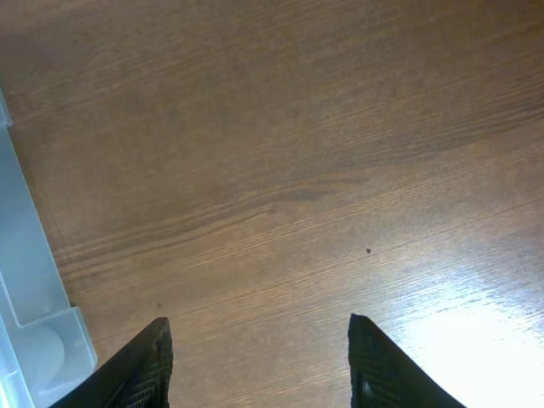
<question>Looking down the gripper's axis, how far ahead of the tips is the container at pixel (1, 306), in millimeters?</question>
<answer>~138 millimeters.</answer>
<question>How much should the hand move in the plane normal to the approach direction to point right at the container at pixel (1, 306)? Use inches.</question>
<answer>7.2 inches left and 4.3 inches down.</answer>
